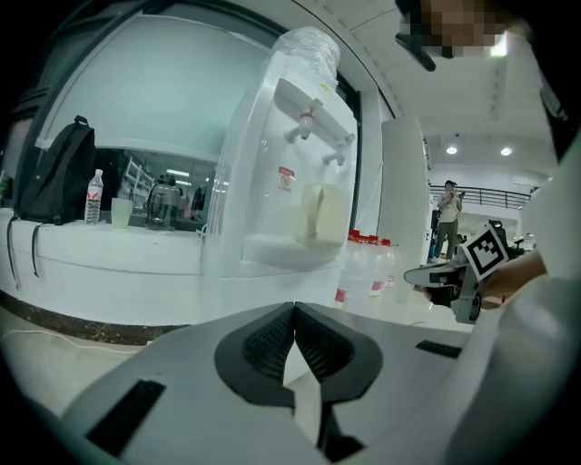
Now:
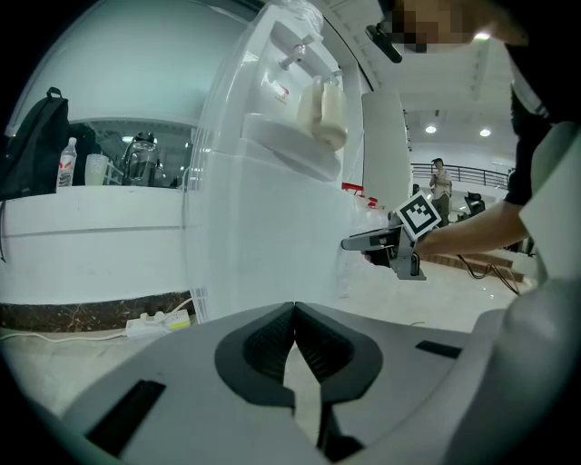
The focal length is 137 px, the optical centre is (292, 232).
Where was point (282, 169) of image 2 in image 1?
[279, 274]
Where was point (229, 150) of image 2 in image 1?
[232, 275]
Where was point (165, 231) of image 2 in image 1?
[185, 277]
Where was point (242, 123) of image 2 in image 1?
[242, 248]
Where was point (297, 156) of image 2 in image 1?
[293, 262]
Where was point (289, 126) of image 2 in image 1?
[284, 247]
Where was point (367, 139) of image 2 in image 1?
[385, 171]
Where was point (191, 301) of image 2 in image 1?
hidden
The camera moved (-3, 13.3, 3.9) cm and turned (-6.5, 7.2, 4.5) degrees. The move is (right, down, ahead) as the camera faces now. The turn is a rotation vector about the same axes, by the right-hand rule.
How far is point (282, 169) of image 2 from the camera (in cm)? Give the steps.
Same point in image 1: (279, 274)
Lens distortion: small
With the camera's turn undone = (279, 274) rotated by (6.5, -7.2, -4.5) degrees = (265, 260)
Shift in y = 260 - 169 = 91 px
Pixels from centre = 260 - 232 = 28 px
Depth = (focal length · move down - pixels from centre · move ahead) / shift = (137 · 13.3 - 28 · 3.9) / 91 = (1822.1 - 109.2) / 91 = 1712.9 / 91 = 18.8 cm
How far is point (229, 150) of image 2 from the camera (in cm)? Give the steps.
Same point in image 1: (232, 275)
Lens distortion: too large to triangulate
Estimated depth ≈ 12.7 cm
